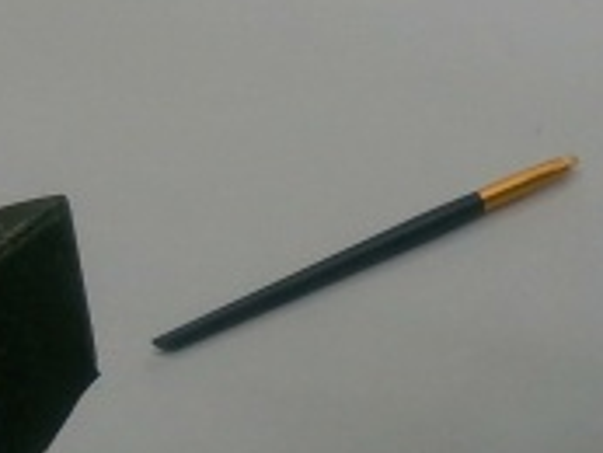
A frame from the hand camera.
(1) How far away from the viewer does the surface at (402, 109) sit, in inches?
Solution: Approximately 11.5 in.
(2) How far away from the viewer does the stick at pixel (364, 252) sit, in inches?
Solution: Approximately 9.2 in.
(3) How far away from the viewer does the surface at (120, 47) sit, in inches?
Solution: Approximately 14.1 in.
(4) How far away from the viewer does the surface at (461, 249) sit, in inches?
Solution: Approximately 9.2 in.
